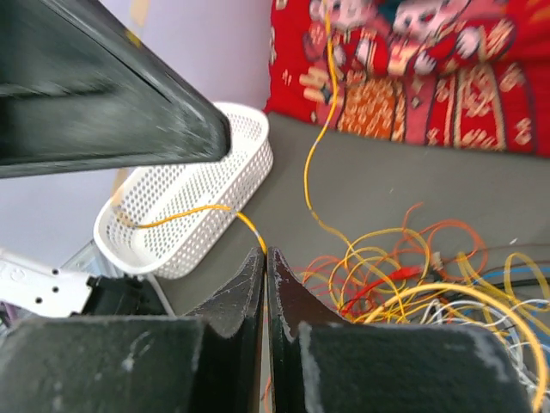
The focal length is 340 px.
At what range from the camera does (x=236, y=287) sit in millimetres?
97

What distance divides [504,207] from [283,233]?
1.016 ft

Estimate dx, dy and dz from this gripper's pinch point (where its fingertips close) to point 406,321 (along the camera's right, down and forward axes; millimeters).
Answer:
(161, 113, 249)

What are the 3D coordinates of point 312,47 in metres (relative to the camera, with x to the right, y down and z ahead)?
(0.065, -0.281, 0.582)

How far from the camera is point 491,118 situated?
1.452ft

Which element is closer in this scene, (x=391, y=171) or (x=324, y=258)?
(x=324, y=258)

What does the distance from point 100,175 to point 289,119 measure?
402 mm

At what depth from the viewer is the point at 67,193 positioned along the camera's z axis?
0.66 meters

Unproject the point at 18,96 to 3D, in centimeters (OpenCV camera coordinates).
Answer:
(-7.6, -3.3, 9.8)

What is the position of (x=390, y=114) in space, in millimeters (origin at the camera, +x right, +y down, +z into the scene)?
(189, -154, 549)

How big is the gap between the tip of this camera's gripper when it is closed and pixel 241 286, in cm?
5.2

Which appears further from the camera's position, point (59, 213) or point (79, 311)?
point (59, 213)

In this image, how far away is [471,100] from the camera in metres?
0.45

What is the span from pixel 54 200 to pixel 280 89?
49.8 cm

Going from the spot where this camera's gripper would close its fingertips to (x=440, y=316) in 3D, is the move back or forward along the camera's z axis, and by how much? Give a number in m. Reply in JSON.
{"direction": "forward", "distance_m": 0.230}

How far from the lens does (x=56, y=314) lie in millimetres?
397

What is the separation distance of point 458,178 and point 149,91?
48.5cm

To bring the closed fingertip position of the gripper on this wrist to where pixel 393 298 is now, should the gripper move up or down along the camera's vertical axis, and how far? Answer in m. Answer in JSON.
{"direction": "down", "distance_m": 0.087}

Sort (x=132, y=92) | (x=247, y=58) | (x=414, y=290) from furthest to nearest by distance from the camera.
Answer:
(x=247, y=58) → (x=414, y=290) → (x=132, y=92)

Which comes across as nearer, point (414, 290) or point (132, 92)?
point (132, 92)

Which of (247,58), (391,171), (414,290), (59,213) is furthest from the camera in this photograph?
(247,58)

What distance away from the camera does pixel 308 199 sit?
1.861ft

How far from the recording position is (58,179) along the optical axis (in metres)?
0.64

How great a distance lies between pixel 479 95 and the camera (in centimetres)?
43.9

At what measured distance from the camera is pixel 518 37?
0.36m

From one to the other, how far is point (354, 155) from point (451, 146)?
0.493ft

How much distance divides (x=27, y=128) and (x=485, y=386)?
125 millimetres
